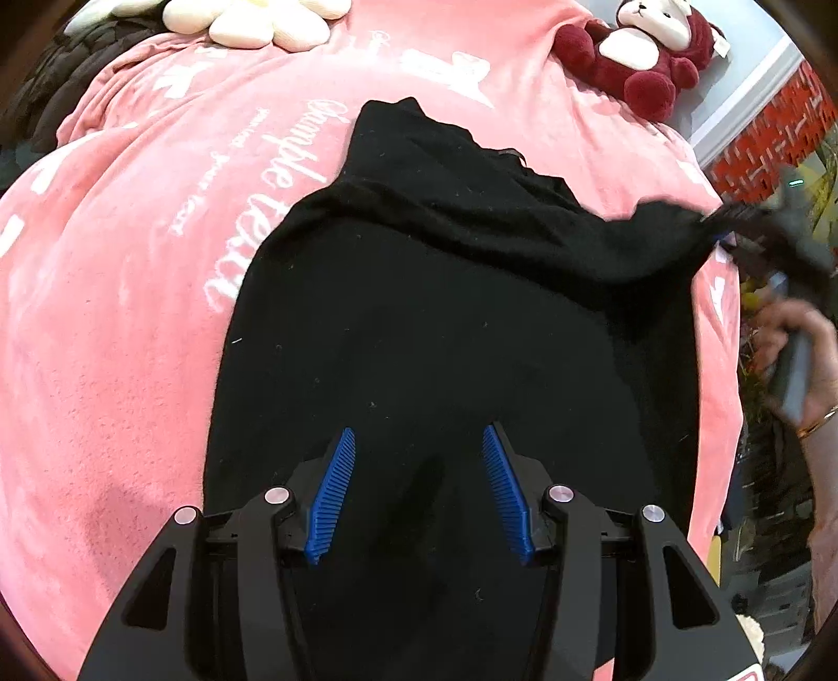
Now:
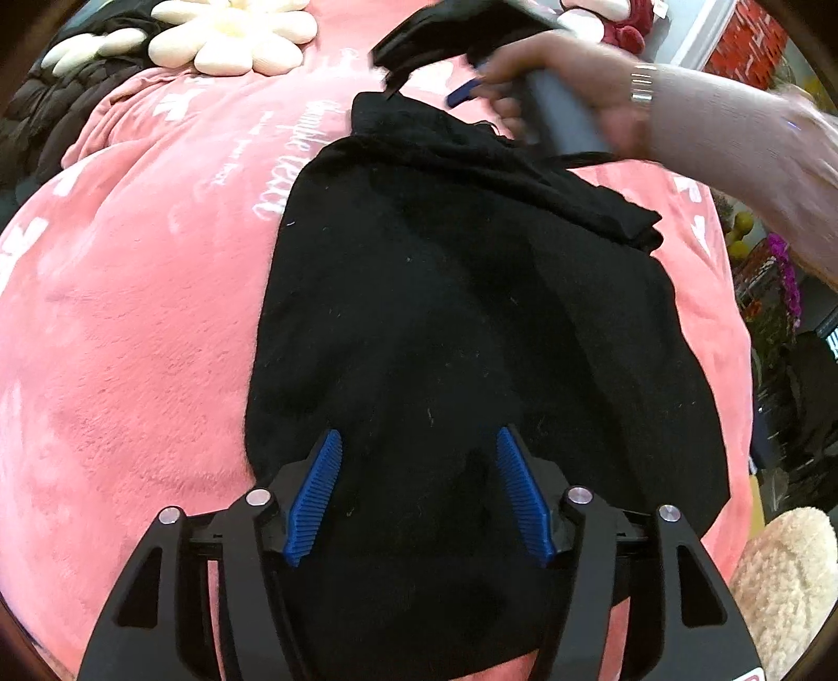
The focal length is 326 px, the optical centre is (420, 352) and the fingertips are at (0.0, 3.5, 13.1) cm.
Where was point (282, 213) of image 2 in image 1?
[235, 299]
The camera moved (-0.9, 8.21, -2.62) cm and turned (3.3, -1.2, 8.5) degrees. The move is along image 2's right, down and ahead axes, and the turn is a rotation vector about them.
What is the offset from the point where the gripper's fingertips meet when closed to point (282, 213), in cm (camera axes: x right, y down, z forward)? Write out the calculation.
Same point in image 1: (235, 299)
Lens distortion: too large to triangulate
Estimated depth ≈ 17.8 cm
Right of the camera ≈ -8.6 cm
Down from the camera ≈ -8.7 cm
From the fingertips = (right, down, depth) - fingertips = (-8.6, -8.7, 17.8) - (0.0, 3.5, 13.1) = (-8.6, -12.2, 4.7) cm
Would the fingertips close on that exact spot? no
